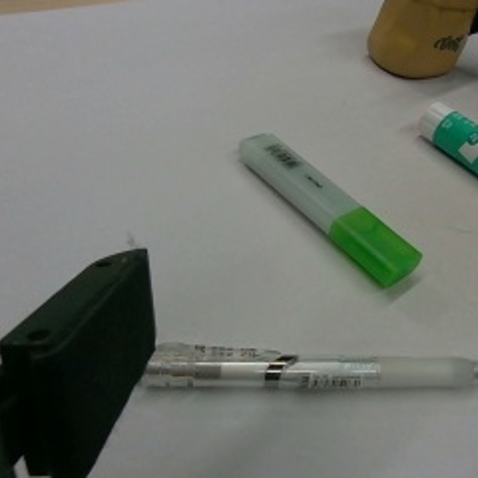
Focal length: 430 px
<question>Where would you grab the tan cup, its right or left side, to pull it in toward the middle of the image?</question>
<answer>Left</answer>
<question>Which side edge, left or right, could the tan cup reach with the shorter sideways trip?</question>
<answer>Right</answer>
